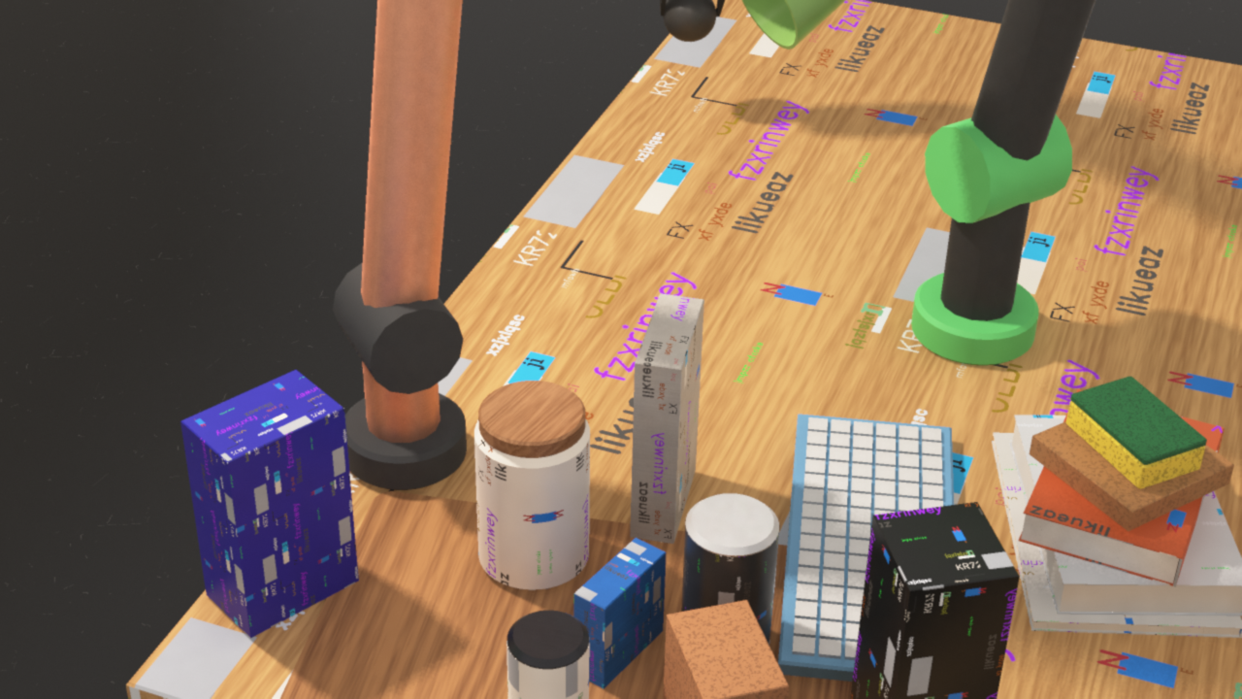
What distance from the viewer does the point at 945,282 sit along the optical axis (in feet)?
5.563

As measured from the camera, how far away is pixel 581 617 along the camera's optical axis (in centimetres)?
132.7

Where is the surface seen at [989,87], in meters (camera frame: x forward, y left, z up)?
(1.561, -0.305, 0.217)

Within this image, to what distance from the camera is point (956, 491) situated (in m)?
1.544

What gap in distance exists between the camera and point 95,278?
11.311ft

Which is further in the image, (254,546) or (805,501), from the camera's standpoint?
(805,501)

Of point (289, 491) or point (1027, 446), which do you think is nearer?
point (289, 491)

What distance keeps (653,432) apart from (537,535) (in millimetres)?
118

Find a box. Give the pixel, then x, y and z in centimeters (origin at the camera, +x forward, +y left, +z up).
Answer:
(272,501), at (133.8, 24.8, -10.8)

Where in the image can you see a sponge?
(1135, 432)

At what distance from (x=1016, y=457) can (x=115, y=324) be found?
7.056 ft

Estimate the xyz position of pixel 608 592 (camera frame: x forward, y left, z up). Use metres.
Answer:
(1.319, 0.009, -0.170)

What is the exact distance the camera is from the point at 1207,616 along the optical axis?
1413 millimetres

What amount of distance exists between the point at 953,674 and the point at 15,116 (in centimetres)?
319.4

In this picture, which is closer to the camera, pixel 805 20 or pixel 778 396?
pixel 805 20

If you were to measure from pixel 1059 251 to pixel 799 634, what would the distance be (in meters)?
0.636

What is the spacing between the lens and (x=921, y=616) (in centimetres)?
116.2

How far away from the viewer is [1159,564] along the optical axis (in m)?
1.392

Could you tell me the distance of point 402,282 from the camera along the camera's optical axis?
56.65 inches
